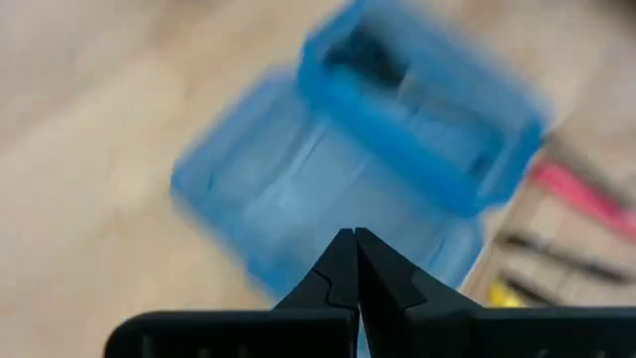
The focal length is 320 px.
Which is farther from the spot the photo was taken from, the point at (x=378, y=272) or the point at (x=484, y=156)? The point at (x=484, y=156).
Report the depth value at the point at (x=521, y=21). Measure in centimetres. Approximately 35.3 cm.
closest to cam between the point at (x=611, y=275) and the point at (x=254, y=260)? The point at (x=254, y=260) is closest.
